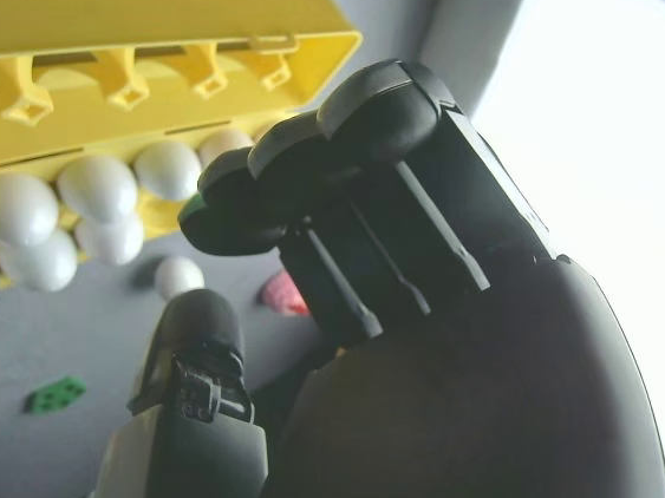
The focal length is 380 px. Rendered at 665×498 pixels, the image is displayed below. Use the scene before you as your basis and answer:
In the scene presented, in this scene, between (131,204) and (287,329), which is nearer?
(131,204)

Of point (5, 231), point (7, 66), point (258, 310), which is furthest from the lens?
point (258, 310)

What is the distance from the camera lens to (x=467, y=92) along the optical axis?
0.353m

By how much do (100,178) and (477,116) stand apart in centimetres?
31.1

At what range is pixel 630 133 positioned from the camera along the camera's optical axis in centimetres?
26.0

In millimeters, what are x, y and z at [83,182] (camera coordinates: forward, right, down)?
(225, -137, -37)

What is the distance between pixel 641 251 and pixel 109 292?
465 millimetres

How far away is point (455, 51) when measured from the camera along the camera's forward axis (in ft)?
1.137

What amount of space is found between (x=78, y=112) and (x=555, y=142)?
34.0 centimetres

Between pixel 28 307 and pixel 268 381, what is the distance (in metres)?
0.585

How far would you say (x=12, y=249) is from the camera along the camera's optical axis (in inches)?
8.92

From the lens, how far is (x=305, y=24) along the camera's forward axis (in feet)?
0.672

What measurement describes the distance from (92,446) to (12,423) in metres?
0.165

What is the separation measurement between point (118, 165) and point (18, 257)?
0.074 meters

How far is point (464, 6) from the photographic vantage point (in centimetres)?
31.9

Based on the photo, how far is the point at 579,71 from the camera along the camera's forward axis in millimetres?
263

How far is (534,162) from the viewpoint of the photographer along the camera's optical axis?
1.115 feet

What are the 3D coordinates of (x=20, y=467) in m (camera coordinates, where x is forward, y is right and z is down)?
(0.459, -0.351, 0.248)

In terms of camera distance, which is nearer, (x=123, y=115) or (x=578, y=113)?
(x=123, y=115)

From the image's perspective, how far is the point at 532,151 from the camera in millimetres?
335

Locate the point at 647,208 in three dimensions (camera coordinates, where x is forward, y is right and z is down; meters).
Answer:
(0.282, 0.253, -0.033)

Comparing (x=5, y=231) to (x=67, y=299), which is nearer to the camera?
(x=5, y=231)

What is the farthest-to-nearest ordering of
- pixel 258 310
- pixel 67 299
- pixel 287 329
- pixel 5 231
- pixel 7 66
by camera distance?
pixel 287 329 → pixel 258 310 → pixel 67 299 → pixel 5 231 → pixel 7 66
